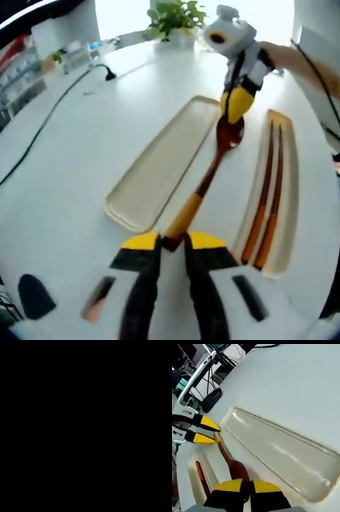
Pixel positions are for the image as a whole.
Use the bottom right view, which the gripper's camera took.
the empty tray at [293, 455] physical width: 2 inches
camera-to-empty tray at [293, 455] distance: 5 inches
